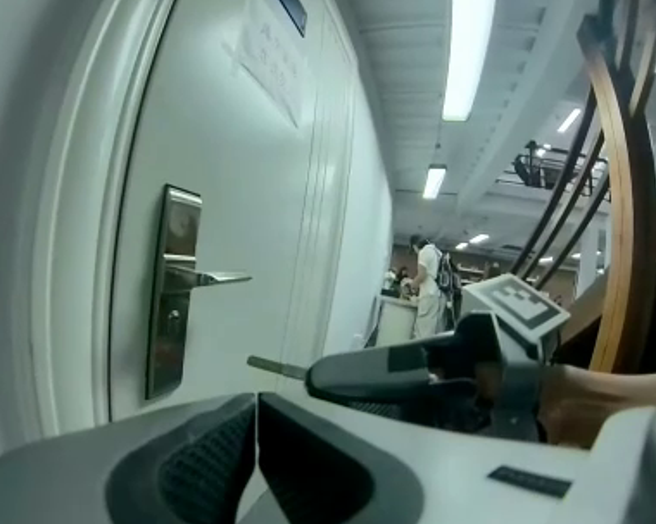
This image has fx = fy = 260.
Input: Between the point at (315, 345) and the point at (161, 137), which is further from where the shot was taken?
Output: point at (315, 345)
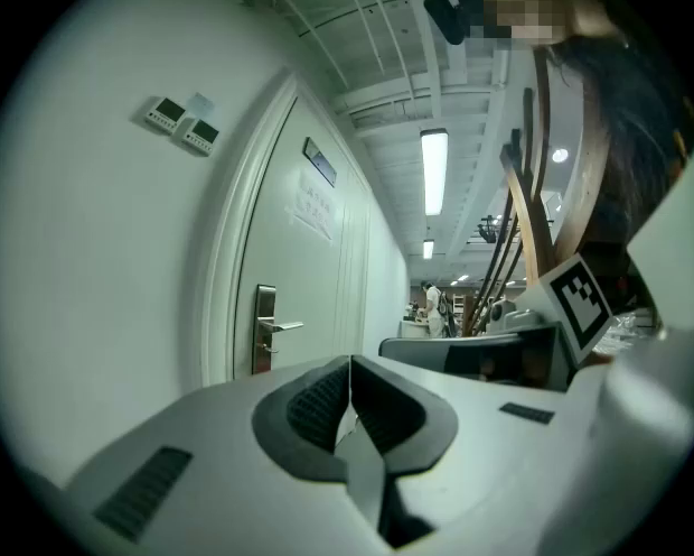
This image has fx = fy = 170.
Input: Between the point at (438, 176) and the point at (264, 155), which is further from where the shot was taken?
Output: point at (438, 176)
